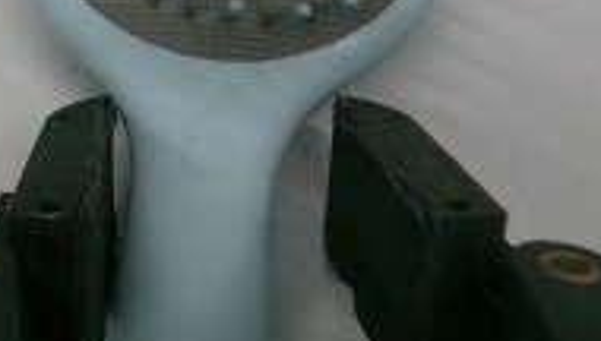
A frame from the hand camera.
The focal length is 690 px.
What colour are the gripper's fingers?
Black
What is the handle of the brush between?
The handle is between the two gripper fingers.
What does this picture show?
A light-blue hairbrush lies on a pale surface between the two dark fingers of a gripper.
please estimate depth for point column 30, row 118
4.3in
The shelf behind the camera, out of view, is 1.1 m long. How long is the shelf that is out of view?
1.1 m
